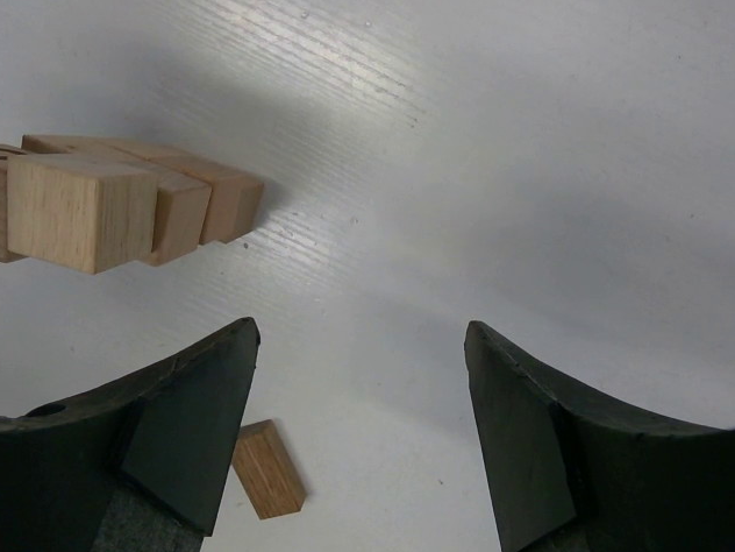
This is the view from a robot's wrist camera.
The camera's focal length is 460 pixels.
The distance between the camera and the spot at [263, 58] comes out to 23 cm.
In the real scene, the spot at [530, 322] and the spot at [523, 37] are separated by 14 cm, point to point.
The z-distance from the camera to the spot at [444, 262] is 24 cm.
